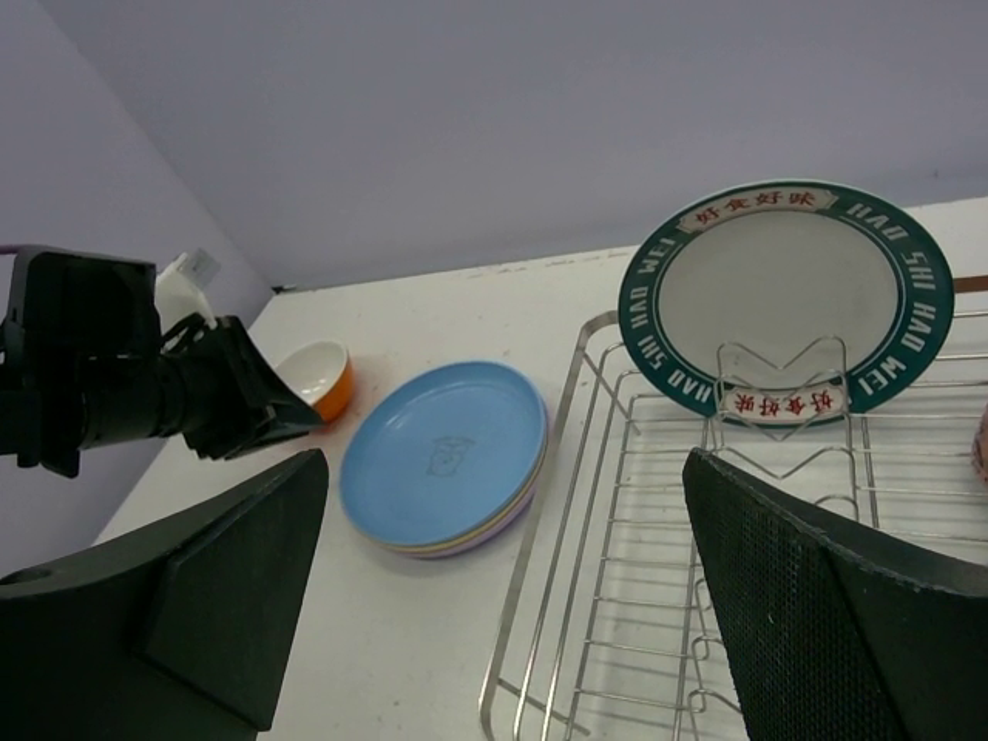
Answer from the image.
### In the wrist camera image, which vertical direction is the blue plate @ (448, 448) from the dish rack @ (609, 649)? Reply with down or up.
up

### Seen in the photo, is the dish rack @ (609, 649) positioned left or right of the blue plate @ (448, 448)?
right

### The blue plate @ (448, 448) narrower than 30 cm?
yes

